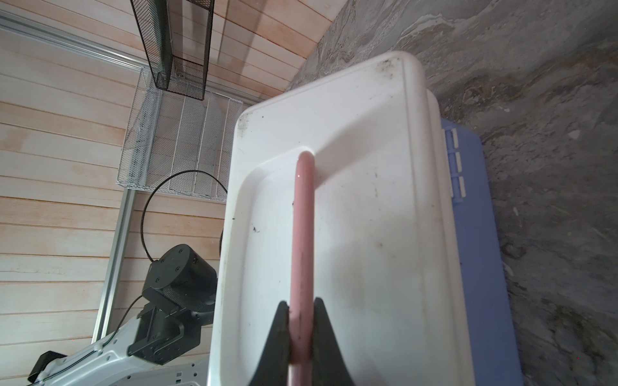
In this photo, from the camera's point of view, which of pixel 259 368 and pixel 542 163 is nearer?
pixel 259 368

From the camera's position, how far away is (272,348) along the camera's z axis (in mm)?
67

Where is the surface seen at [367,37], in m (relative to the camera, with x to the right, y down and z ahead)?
(0.128, -0.246, 0.373)

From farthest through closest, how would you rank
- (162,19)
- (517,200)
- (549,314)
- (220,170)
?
(220,170) → (162,19) → (517,200) → (549,314)

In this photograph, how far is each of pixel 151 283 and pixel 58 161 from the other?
65.4 cm

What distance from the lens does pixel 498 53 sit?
0.640 feet

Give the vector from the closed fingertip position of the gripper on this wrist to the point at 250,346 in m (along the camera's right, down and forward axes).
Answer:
(-0.024, 0.036, 0.032)

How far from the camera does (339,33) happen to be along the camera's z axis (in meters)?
0.460

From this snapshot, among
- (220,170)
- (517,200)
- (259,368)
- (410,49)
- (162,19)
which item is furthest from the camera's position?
(220,170)

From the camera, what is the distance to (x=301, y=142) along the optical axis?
0.136 meters

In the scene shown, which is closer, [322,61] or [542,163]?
[542,163]

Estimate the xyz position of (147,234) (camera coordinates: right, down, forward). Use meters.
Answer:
(-0.475, 0.139, 0.704)

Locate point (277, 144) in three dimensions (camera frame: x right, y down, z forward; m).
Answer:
(-0.011, -0.028, 0.146)

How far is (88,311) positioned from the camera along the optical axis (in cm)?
62.2

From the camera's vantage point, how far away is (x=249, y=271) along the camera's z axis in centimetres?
14.2

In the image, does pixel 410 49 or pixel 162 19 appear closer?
pixel 410 49

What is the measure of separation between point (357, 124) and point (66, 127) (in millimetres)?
888

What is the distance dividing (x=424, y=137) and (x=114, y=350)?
0.430m

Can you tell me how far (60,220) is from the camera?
61.5 cm

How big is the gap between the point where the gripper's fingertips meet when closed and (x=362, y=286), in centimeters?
3.6

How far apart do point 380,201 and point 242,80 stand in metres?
0.825

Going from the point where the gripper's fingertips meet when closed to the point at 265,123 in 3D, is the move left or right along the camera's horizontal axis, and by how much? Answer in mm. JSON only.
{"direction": "left", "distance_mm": 19}

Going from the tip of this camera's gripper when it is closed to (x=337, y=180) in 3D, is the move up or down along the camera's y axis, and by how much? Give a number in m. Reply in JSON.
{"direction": "up", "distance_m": 0.055}

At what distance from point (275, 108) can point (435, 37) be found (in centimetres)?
23.6

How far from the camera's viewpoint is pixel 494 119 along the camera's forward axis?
191 millimetres

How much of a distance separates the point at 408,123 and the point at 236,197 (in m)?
0.116

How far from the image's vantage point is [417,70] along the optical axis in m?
0.111
